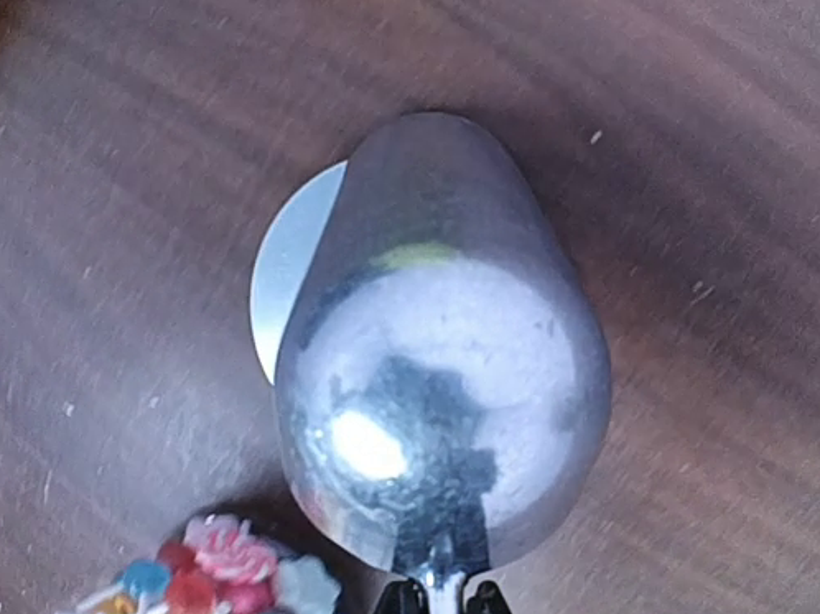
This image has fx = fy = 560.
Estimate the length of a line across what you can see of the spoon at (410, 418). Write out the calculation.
Actual size ≈ 5.5 cm
Opposite edges: (291, 485), (595, 317)
Apparent size = √((595 − 291)² + (485 − 317)²) = 347 px
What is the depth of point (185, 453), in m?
0.176
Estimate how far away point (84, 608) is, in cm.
12.6
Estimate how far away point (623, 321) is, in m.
0.147
